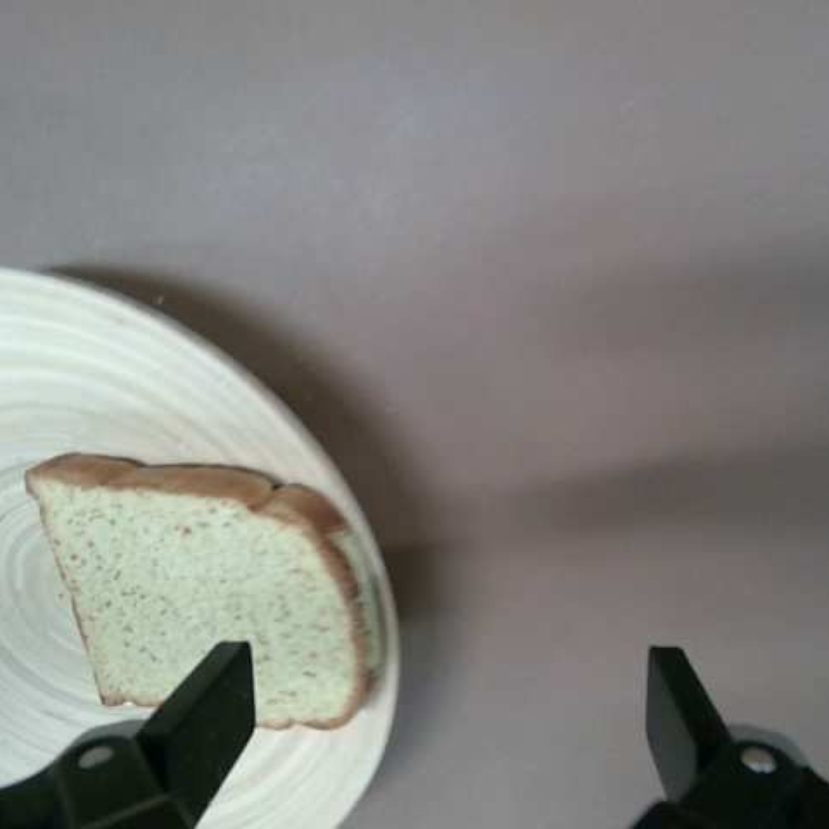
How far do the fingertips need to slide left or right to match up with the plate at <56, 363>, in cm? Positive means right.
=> -15.9
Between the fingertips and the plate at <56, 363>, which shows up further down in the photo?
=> the fingertips
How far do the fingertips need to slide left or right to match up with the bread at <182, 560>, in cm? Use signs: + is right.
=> -10.9
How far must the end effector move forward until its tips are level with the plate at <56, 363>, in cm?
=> 10.1
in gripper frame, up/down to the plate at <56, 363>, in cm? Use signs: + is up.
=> 6.9
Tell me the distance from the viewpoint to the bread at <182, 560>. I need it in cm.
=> 25.1
